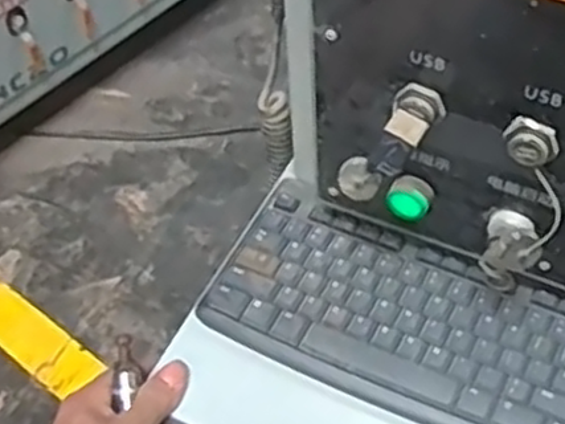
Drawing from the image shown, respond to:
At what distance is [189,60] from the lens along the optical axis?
97.78 inches

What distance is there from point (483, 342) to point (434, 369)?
0.133ft

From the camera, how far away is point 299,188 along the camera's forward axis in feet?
2.303

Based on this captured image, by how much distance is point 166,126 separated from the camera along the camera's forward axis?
2326 millimetres

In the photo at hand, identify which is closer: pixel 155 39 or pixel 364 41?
pixel 364 41

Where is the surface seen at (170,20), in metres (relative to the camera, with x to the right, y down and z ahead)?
(-0.305, -0.524, 2.461)

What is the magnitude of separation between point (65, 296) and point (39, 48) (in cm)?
56.7

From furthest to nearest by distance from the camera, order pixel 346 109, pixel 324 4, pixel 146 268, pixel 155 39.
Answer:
pixel 155 39
pixel 146 268
pixel 346 109
pixel 324 4

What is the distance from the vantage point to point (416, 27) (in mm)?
498

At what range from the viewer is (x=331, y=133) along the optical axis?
59.2 cm

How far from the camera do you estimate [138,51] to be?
2.463 m

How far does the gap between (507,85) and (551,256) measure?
0.175m

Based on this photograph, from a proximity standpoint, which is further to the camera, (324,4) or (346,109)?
(346,109)

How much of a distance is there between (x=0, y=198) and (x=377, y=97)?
5.775ft

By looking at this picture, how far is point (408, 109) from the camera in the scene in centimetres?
52.9

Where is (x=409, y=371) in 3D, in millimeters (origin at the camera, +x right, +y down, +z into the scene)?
(86, 108, 590)

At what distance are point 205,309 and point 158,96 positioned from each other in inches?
74.18

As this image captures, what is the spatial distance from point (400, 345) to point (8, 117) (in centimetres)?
174.3

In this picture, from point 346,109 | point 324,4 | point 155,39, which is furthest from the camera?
point 155,39

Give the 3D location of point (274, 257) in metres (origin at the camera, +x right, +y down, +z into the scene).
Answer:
(-0.005, 0.034, 0.660)

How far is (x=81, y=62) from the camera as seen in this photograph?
2215mm

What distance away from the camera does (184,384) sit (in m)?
0.615
